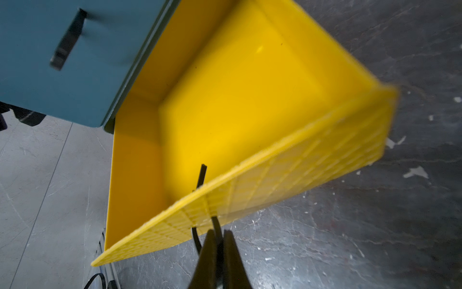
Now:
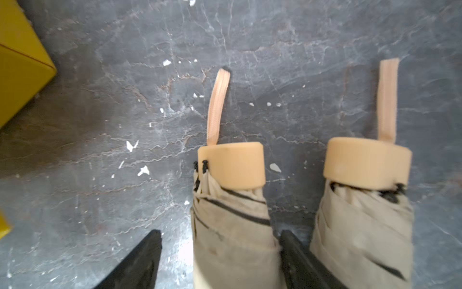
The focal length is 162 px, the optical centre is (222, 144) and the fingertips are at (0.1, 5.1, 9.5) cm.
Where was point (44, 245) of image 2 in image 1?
[264, 223]
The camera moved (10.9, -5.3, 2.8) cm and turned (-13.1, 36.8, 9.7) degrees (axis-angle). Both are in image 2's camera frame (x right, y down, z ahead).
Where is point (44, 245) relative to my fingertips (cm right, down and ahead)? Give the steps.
In image 1: (264, 223)
Lens distortion: small
Without the rotation = (264, 223) rotated by (13.1, -36.8, -9.7) degrees = (166, 183)
Disparity in x = 166 - 44 = 122 px
Pixels from centre = 166 - 222 = -56 px
Depth = (focal length * move right - pixels from centre * move ahead) / disparity = (162 * 10.9 - (-56) * 2.8) / 122 = (1765.8 - (-156.8)) / 122 = 1922.6 / 122 = 15.8 cm
Right of the camera ≈ -17.4 cm
Down from the camera ≈ 9.2 cm
From the fingertips = (right, down, depth) - fingertips = (-17.4, 9.2, 15.8) - (0.1, 5.1, 9.5) = (-17.5, 4.1, 6.3) cm
Between the fingers? no
